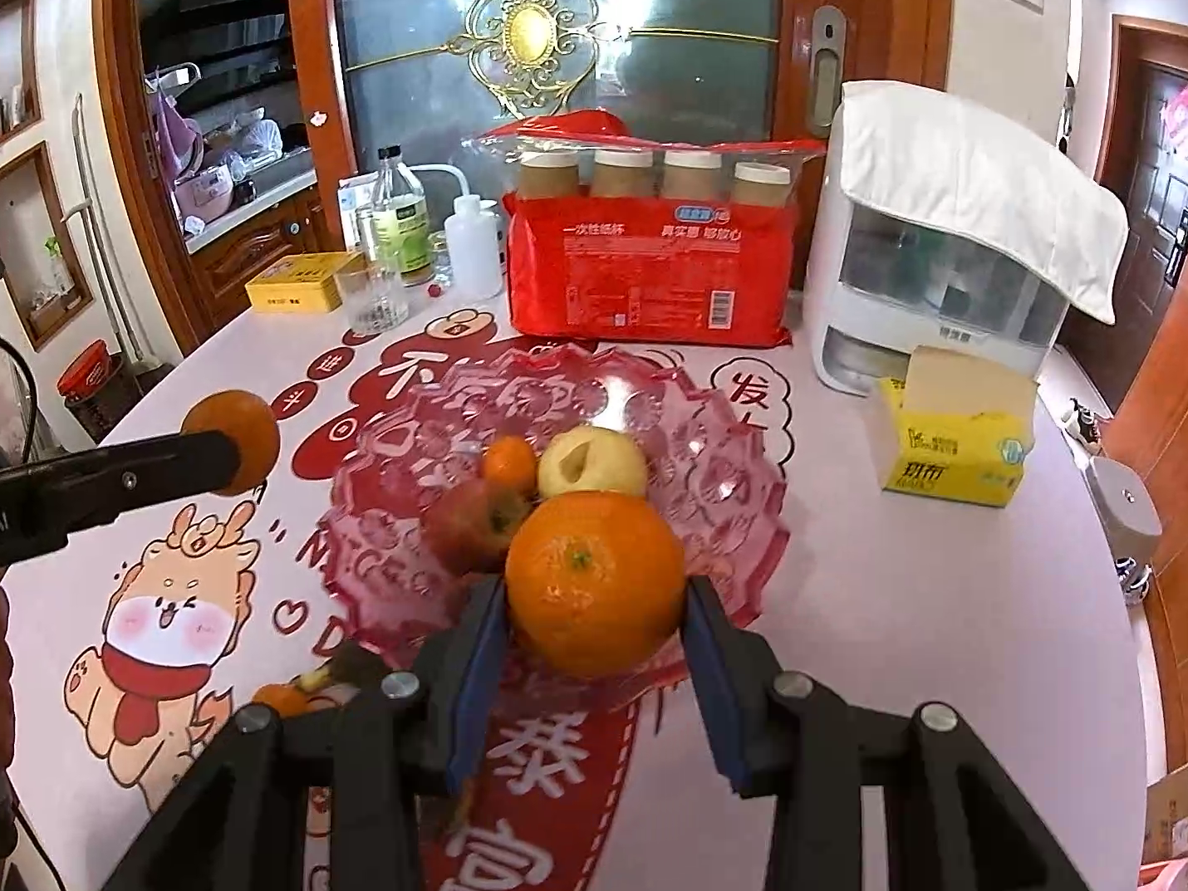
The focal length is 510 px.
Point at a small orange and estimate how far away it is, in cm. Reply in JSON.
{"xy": [507, 462], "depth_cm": 33.1}
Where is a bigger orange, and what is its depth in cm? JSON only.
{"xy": [594, 567], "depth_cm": 10.5}
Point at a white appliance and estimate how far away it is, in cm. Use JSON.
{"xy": [959, 230], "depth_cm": 27.8}
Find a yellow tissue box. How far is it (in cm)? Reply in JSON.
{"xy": [299, 282], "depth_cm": 58.1}
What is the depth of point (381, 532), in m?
0.294
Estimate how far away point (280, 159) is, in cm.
127.3
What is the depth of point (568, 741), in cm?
24.6
